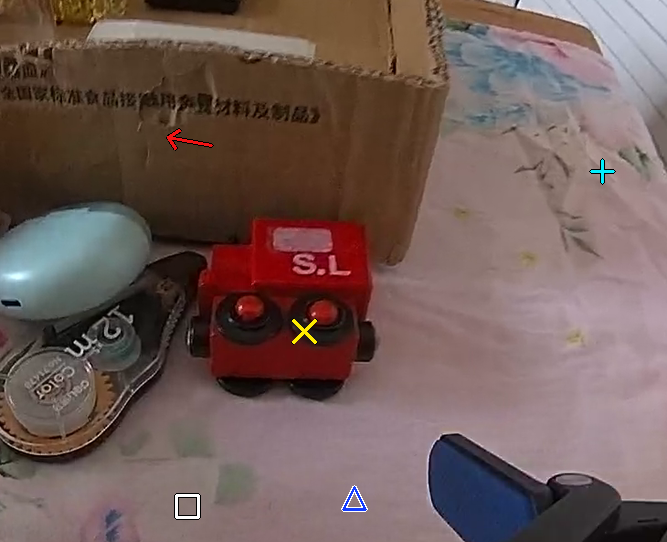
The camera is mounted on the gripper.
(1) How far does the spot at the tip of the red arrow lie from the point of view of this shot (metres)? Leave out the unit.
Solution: 0.199
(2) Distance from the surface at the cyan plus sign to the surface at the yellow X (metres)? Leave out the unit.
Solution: 0.190
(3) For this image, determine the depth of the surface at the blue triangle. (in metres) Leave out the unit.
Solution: 0.181
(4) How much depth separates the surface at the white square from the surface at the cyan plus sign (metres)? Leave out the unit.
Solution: 0.131
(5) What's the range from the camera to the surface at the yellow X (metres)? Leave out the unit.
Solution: 0.187
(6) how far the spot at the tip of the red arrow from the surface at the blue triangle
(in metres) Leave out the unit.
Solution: 0.119
